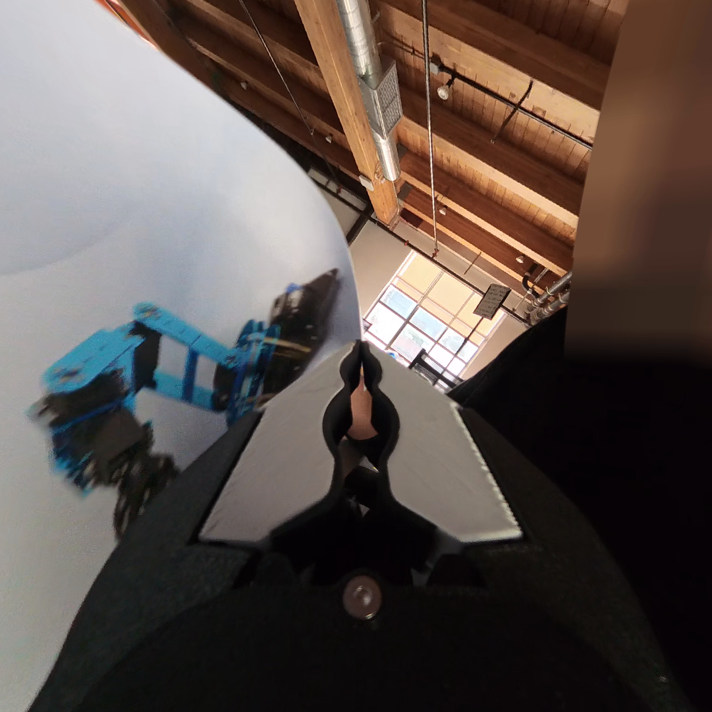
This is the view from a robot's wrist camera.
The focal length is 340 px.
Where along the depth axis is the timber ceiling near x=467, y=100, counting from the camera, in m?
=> 3.805 m
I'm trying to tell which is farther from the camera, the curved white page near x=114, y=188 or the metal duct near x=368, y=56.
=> the metal duct
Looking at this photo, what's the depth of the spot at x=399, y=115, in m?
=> 4.014 m
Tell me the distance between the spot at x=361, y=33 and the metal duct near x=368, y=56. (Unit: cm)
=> 20.6 cm
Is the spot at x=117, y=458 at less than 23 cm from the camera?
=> yes
